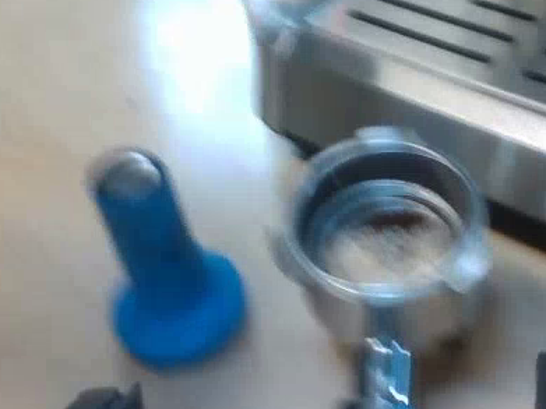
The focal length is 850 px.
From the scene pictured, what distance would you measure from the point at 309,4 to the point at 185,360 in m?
0.156

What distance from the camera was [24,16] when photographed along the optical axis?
0.504 metres

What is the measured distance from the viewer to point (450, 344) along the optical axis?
290 mm

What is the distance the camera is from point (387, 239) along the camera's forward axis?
267mm

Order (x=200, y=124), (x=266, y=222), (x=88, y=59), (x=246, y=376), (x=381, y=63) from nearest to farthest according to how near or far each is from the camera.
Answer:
(x=246, y=376) → (x=381, y=63) → (x=266, y=222) → (x=200, y=124) → (x=88, y=59)

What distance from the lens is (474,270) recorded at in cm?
23.7

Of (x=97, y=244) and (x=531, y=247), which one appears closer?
(x=531, y=247)

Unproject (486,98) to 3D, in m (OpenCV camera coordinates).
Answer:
(0.074, -0.037, 0.296)

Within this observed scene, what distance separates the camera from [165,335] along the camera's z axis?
0.296 meters

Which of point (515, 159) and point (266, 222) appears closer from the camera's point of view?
point (515, 159)

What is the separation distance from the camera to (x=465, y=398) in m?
0.273

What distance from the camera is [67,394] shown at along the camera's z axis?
30.4 centimetres

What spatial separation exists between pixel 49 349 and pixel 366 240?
13.0 cm

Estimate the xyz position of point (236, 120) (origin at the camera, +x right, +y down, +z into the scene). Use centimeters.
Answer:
(-1.7, -3.9, 40.2)

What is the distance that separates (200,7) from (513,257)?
24.9cm

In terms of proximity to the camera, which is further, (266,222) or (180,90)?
(180,90)

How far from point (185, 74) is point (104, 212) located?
17.9 centimetres

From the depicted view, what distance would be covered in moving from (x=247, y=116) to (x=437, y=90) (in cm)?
12.1

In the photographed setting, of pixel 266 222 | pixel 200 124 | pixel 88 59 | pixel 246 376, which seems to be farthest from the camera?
pixel 88 59

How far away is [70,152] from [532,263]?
0.708 feet

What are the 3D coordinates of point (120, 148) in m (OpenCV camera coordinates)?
(-0.070, -0.026, 0.400)

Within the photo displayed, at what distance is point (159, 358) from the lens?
0.970 feet

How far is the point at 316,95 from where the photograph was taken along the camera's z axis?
0.339 meters
